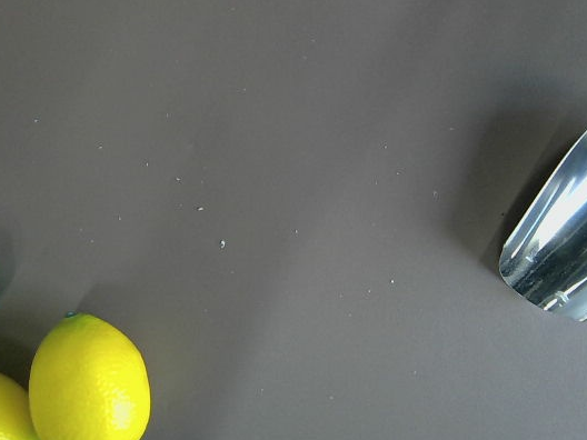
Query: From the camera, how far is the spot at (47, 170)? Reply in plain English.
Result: The spot at (47, 170) appears at a camera distance of 34.5 cm.
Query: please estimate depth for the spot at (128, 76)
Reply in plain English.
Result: Relative to the camera, the spot at (128, 76) sits at a depth of 33.7 cm.
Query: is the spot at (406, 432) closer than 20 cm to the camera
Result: No.
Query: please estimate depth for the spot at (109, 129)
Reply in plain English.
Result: From where the picture was taken, the spot at (109, 129) is about 34.0 cm away.
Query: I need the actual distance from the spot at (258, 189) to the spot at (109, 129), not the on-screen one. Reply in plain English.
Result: Measured point to point, the spot at (258, 189) and the spot at (109, 129) are 10.6 cm apart.
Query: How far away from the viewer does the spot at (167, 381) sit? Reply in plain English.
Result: The camera's distance to the spot at (167, 381) comes out to 35.1 cm.
